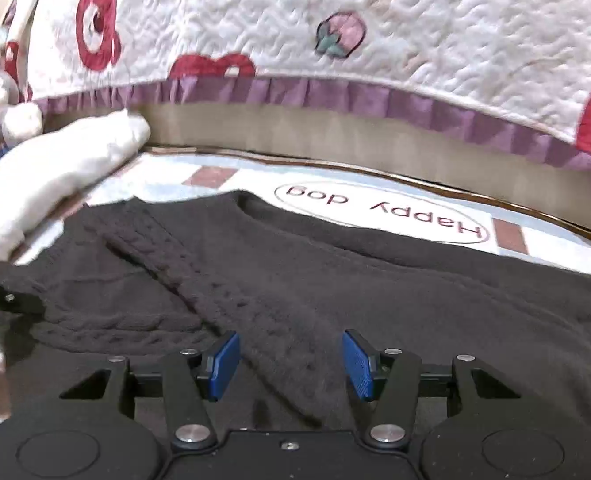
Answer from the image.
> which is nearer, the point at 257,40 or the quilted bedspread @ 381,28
the quilted bedspread @ 381,28
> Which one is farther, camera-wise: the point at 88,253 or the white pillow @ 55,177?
the white pillow @ 55,177
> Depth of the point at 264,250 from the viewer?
30.5 centimetres
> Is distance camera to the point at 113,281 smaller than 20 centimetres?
no
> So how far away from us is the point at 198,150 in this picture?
56.7 centimetres
